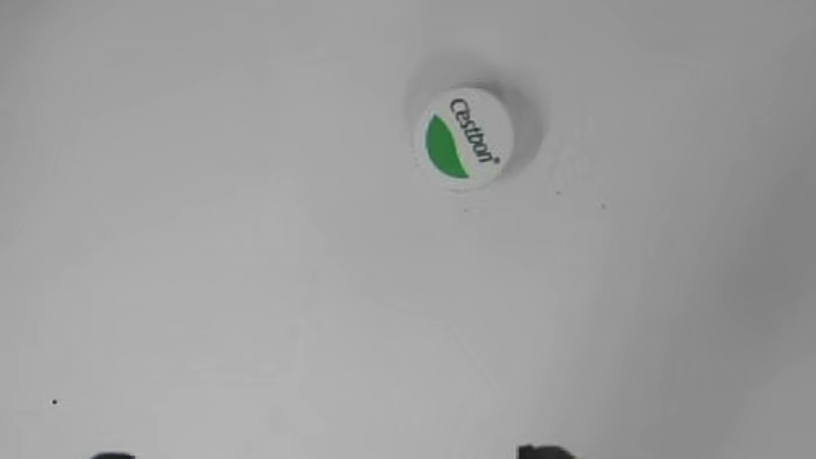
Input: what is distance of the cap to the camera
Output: 24.3 cm, roughly.
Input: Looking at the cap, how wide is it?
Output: Maybe 3.0 cm.
